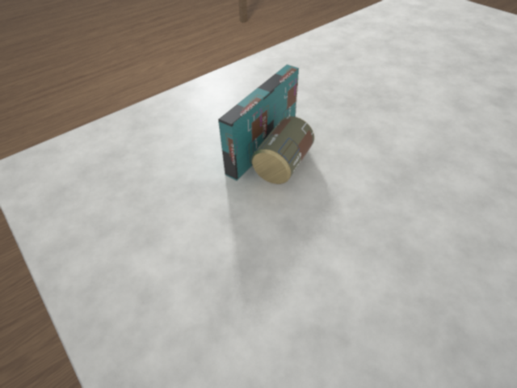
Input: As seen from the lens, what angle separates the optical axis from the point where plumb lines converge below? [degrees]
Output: 42°
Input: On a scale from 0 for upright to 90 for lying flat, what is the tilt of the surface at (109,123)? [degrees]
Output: 90°
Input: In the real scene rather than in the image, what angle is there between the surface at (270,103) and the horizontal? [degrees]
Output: 90°
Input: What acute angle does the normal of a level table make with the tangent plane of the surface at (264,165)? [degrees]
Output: 0°
